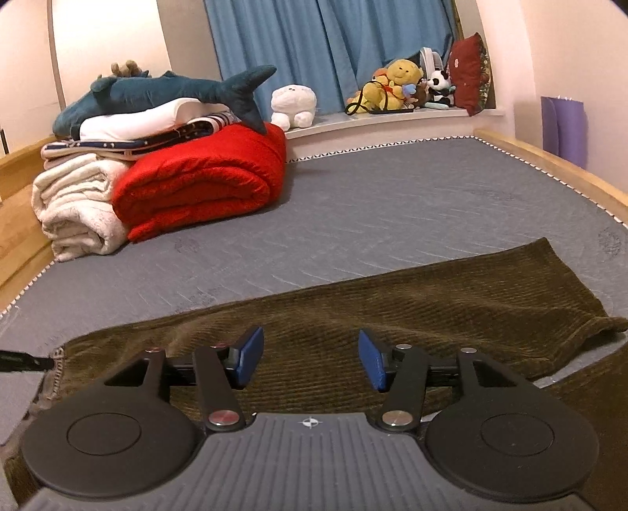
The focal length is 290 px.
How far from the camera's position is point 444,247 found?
1.575 ft

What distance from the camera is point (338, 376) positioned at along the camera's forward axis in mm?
309

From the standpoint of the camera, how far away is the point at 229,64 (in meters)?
1.580

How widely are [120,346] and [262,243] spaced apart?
1.242 feet

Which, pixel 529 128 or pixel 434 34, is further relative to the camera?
pixel 434 34

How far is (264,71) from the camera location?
2.395ft

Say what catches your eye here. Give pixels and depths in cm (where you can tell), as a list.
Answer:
- walls [568, 47]
- grey quilted mattress [392, 204]: 67.6 cm

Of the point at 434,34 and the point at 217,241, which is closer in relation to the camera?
the point at 217,241

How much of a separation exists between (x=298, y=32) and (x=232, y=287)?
5.880ft

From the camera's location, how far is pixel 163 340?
41.9 centimetres

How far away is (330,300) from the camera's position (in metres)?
0.427

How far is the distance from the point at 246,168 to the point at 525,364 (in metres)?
0.764

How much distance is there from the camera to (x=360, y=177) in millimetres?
909

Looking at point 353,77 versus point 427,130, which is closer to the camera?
point 427,130

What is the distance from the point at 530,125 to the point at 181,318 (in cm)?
158.5

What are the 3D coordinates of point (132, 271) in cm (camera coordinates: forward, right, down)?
(71.9, -50.5, 1.5)

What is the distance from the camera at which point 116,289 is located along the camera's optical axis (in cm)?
64.3

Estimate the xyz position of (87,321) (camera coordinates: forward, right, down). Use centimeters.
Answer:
(54.2, -53.5, 13.0)
